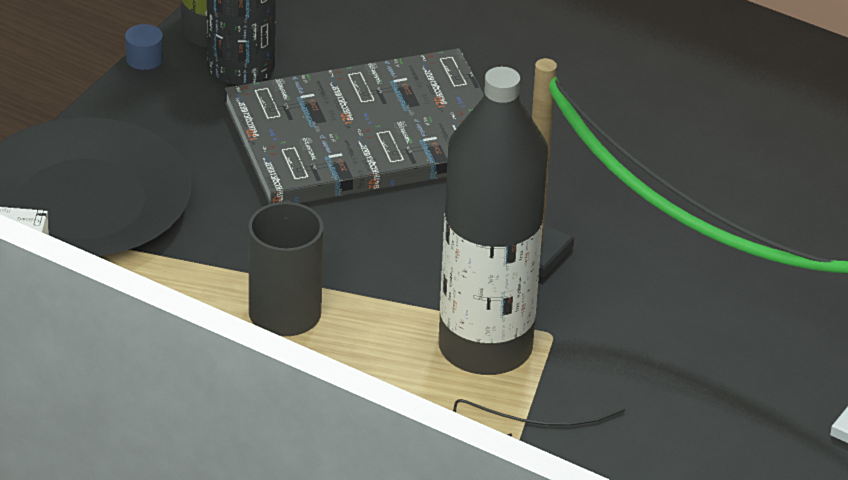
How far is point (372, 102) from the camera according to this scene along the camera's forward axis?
334.2 centimetres

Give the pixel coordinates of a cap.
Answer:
[144,46]

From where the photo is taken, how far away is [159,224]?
3.193m

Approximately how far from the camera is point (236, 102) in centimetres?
333.5

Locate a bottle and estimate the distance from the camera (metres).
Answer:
(492, 232), 2.962 metres

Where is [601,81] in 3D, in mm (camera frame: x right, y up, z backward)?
(180, 161, -3413)

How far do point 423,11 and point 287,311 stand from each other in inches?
20.58

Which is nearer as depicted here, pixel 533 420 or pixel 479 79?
pixel 533 420

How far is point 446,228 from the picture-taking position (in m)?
3.000

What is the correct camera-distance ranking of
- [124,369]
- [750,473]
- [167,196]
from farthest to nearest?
[167,196] → [750,473] → [124,369]

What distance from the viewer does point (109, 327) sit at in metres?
2.335

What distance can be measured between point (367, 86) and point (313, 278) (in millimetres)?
347

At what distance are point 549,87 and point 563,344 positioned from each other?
24.0cm

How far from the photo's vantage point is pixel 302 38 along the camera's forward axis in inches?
135.80

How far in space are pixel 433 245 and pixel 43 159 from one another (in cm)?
39.4

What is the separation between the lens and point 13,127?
15.255ft

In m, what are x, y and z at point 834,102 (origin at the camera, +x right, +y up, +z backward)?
(0.415, 0.139, -3.400)

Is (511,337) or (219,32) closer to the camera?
(511,337)

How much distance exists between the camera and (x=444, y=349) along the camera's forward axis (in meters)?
3.085
